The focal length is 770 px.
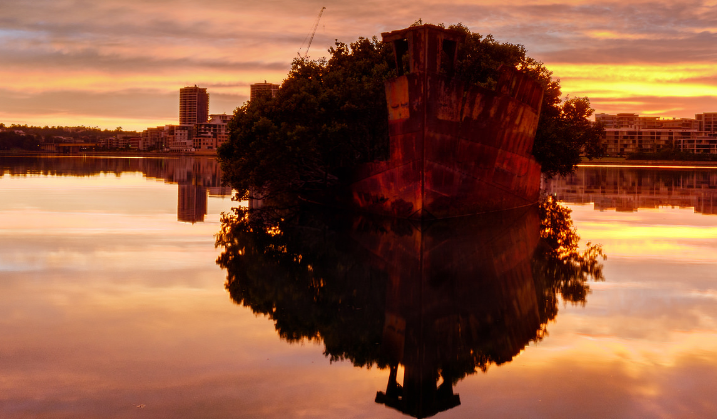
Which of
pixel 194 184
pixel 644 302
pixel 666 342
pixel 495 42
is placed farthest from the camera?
pixel 194 184

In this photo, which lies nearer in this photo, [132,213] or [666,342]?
[666,342]

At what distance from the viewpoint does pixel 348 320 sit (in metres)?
10.4

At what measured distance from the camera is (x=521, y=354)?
856 centimetres

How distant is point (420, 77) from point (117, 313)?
13.6m

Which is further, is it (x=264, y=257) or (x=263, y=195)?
(x=263, y=195)

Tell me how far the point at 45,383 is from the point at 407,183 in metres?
17.1

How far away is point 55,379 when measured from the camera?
754cm

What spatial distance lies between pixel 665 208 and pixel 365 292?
77.5 ft

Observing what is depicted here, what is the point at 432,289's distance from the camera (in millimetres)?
12587

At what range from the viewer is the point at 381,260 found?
15962 mm

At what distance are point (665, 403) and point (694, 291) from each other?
20.7 feet

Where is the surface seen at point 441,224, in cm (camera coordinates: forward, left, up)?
(2335, -252, -44)

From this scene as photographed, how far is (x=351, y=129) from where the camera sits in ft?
101

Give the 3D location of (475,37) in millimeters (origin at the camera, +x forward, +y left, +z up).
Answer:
(39462, -6079, 8948)

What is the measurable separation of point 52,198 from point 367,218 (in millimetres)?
16279

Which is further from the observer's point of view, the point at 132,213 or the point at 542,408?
the point at 132,213

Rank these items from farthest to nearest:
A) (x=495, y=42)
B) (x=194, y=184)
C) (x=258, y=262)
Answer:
(x=194, y=184) > (x=495, y=42) > (x=258, y=262)

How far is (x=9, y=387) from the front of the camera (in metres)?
7.31

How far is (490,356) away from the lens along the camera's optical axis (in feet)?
27.9

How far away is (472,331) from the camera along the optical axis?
974cm

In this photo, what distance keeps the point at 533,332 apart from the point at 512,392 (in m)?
2.57

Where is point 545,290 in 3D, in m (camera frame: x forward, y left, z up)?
(12.58, -3.05, -1.32)
